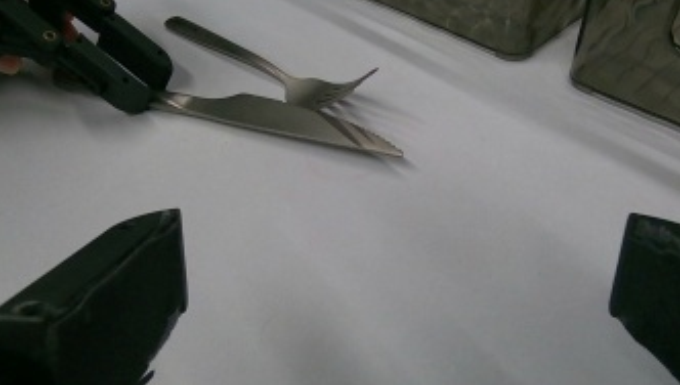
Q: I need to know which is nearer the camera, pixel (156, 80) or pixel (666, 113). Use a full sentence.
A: Comparing how far pixel (156, 80) and pixel (666, 113) are from the camera, the nearer is pixel (666, 113).
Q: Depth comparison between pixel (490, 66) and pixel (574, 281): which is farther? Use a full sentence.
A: As for pixel (490, 66) and pixel (574, 281), the farther away is pixel (490, 66).
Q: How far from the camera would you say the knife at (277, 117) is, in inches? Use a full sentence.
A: Looking through the camera, the knife at (277, 117) is about 8.2 inches away.
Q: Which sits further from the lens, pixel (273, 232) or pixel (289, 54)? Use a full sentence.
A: Of pixel (289, 54) and pixel (273, 232), the more distant from the viewpoint is pixel (289, 54).
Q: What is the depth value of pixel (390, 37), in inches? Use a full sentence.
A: From the lens, pixel (390, 37) is about 9.5 inches away.
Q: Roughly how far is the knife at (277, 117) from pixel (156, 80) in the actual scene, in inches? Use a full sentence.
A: As the crow flies, the knife at (277, 117) to pixel (156, 80) is 3.1 inches.
